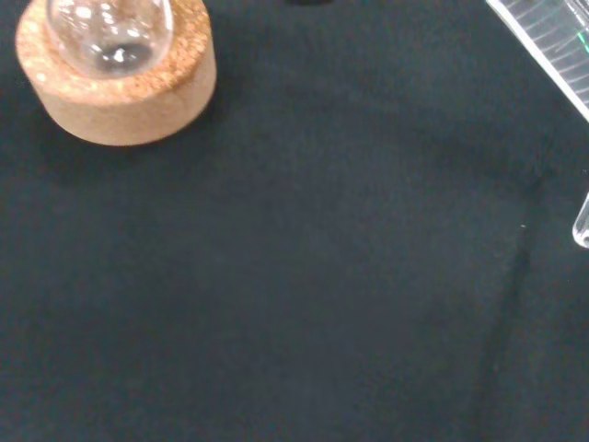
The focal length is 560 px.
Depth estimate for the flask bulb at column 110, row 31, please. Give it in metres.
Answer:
0.229 m.
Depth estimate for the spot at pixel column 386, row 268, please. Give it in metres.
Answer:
0.226 m.
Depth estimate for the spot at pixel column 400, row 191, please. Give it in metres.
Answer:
0.243 m.
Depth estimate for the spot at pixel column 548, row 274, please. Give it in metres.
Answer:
0.229 m.
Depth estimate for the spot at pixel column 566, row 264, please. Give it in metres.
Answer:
0.232 m.
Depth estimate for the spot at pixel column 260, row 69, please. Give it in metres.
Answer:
0.269 m.
